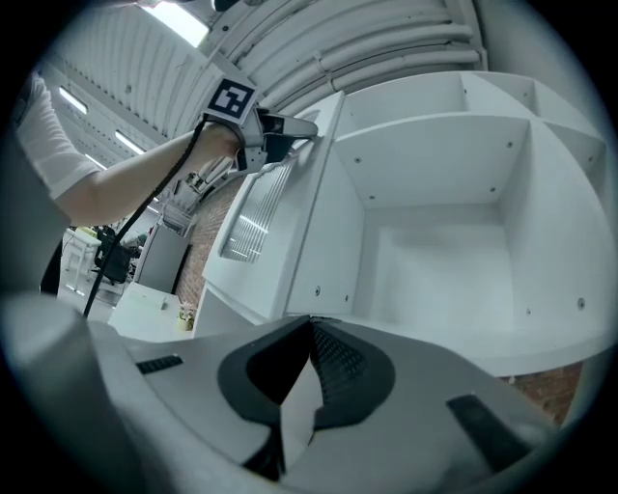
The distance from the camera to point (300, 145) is 27.5 centimetres.
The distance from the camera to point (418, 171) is 24.8 centimetres.
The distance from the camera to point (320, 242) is 21.8 centimetres.
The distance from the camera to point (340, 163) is 28.6 centimetres.
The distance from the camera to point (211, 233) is 142.7 centimetres.
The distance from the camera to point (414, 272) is 30.0 centimetres.
